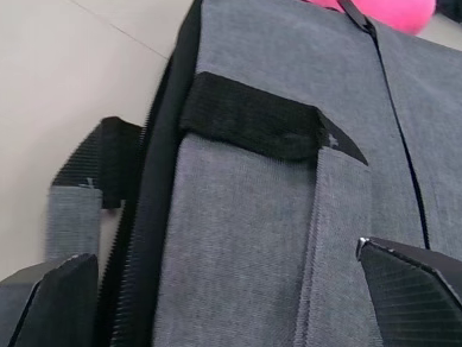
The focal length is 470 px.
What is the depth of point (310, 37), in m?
0.205
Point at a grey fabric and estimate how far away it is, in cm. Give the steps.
Location: (240, 203)
Endpoints: (159, 297), (295, 316)
Size in the image = √((295 − 159)² + (316 − 297)²) = 137 px
Real size ≈ 3.5 cm
Depth = focal length × real size ÷ size in the image = 470 × 3.5 ÷ 137 = 12.0 cm
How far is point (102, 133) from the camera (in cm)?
16.2
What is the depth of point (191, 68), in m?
0.167
